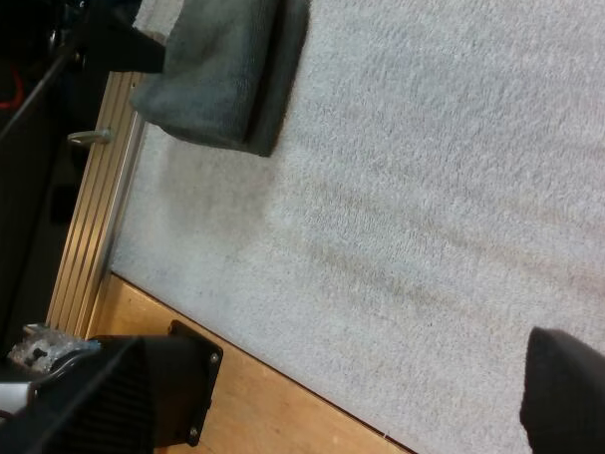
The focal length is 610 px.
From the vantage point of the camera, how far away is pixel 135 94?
0.612 m

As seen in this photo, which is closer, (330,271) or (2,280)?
(330,271)

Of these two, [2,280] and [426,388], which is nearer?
[426,388]

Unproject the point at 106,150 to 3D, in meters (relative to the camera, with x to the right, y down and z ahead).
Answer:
(-0.226, -0.088, 0.706)

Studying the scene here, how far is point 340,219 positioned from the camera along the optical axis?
474 millimetres

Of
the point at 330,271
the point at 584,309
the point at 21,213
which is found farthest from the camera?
the point at 21,213

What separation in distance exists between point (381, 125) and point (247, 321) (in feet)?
0.671

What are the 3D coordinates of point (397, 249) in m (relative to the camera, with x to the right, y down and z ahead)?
(0.068, 0.016, 0.435)

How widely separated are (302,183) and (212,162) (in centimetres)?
12.8

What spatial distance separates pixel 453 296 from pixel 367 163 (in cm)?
12.5

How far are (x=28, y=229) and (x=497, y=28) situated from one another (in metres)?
1.170

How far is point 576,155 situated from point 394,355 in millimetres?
176

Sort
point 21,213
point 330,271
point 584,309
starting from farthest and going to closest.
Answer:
1. point 21,213
2. point 330,271
3. point 584,309

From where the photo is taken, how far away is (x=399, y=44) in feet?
1.498

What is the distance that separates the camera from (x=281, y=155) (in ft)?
1.736

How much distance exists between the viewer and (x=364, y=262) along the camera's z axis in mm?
452

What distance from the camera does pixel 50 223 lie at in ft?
4.171

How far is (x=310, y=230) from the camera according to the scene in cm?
49.4

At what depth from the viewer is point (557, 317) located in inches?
13.85

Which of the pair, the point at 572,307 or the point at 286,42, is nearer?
the point at 572,307

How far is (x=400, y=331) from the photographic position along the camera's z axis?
0.423 meters

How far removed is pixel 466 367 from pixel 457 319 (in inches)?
1.20

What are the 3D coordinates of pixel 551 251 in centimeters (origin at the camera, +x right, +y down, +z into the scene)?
(14.6, 1.5, 35.8)
